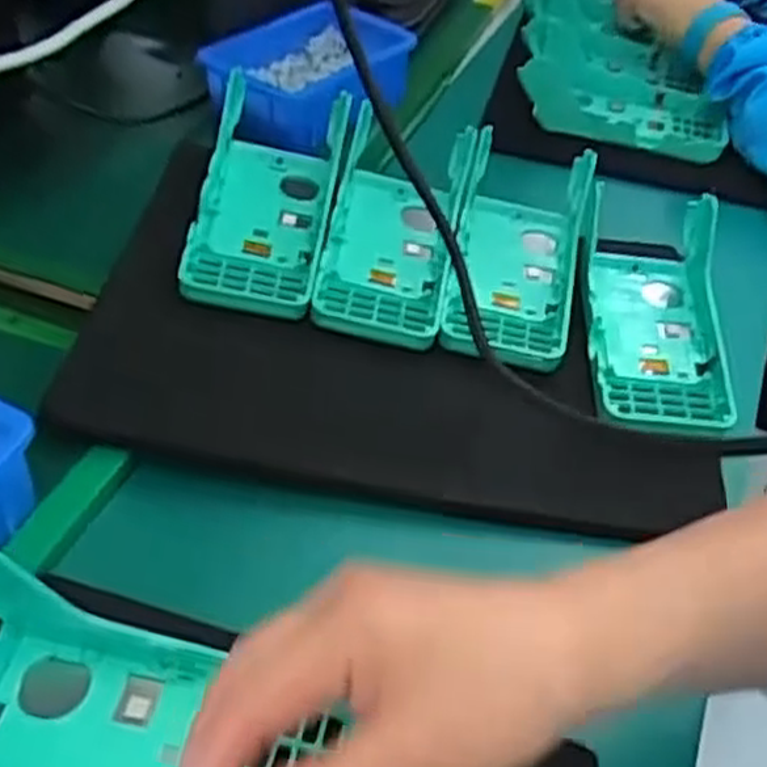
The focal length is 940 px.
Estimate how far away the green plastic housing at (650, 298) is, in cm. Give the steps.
Endpoints: (602, 182), (624, 423)
Physical size: about 14.2 cm
Apparent size = sqrt((624 - 602)^2 + (423 - 182)^2) = 242 px
Distance from the camera = focal length * physical size / apparent size = 940 * 14.2 / 242 = 55.2 cm
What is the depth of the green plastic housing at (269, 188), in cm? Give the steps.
Endpoints: (240, 70), (188, 300)
Physical size: about 14.4 cm
Apparent size = sqrt((240 - 188)^2 + (300 - 70)^2) = 236 px
Distance from the camera = focal length * physical size / apparent size = 940 * 14.4 / 236 = 57.4 cm
